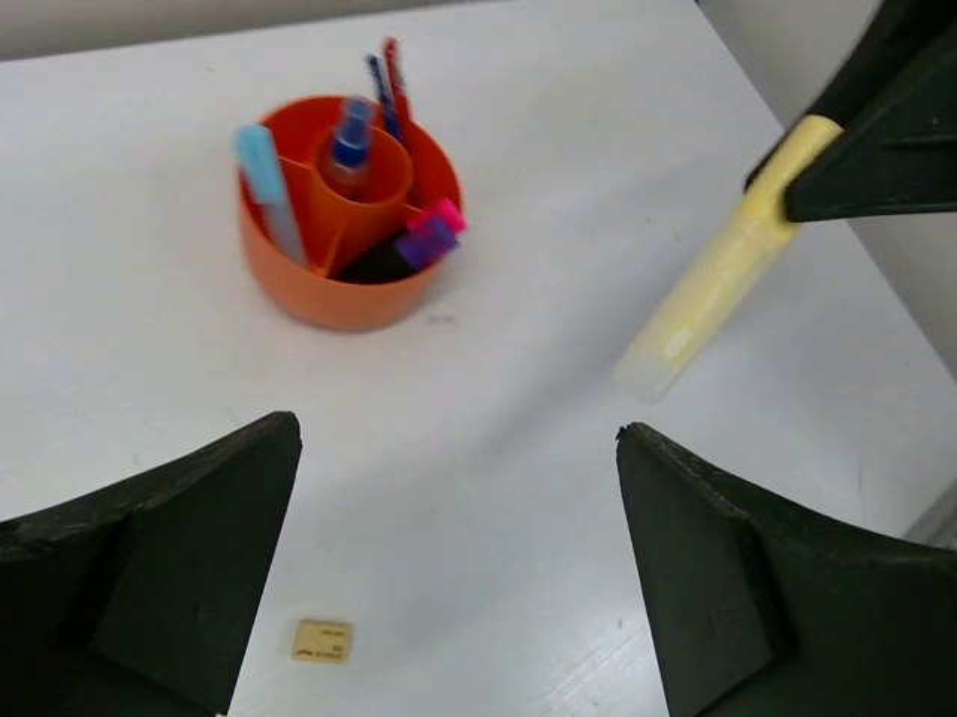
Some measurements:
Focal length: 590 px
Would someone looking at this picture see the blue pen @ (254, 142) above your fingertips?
Yes.
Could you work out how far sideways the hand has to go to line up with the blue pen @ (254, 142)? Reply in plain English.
The lateral move that lines the hand up with the blue pen @ (254, 142) is 131 millimetres to the left.
